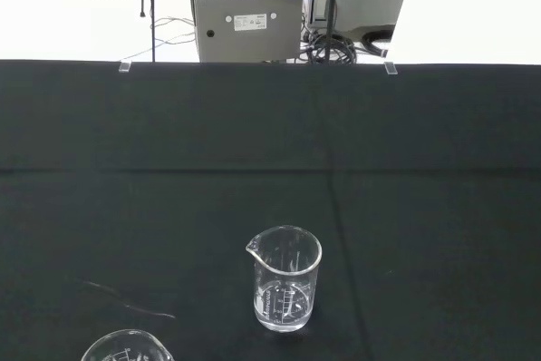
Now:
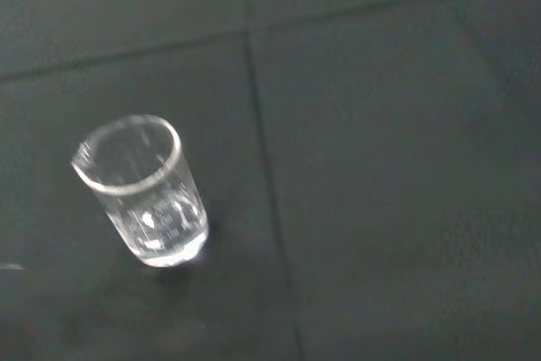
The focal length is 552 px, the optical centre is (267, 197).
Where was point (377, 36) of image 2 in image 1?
[426, 193]
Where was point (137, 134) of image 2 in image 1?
[288, 238]
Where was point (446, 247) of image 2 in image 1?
[481, 352]
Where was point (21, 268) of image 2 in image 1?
[173, 317]
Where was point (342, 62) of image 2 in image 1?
[402, 207]
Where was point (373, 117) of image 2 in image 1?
[426, 252]
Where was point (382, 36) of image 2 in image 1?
[430, 194]
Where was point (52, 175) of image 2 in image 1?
[190, 253]
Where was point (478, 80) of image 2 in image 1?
[500, 239]
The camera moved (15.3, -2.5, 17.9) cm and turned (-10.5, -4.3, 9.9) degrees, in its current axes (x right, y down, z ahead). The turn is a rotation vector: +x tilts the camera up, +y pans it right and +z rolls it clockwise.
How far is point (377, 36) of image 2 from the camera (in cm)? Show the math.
Same point in image 1: (426, 193)
Lens distortion: small
Without the rotation = (426, 193) rotated by (10.5, 4.3, -9.9) degrees = (464, 57)
Parallax in x = 464 - 377 = 87 px
Pixels from centre = 464 - 267 = 197 px
Depth = (focal length * move right - pixels from centre * move ahead) / parallax = (552 * 15.3 - 197 * 17.9) / 87 = (8445.6 - 3526.3) / 87 = 4919.3 / 87 = 56.5 cm
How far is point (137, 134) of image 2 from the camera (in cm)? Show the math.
Same point in image 1: (288, 238)
Lens distortion: small
Without the rotation = (288, 238) rotated by (10.5, 4.3, -9.9) degrees = (328, 129)
Parallax in x = 328 - 137 = 191 px
Pixels from centre = 328 - 267 = 61 px
Depth = (focal length * move right - pixels from centre * move ahead) / parallax = (552 * 15.3 - 61 * 17.9) / 191 = (8445.6 - 1091.9) / 191 = 7353.7 / 191 = 38.5 cm
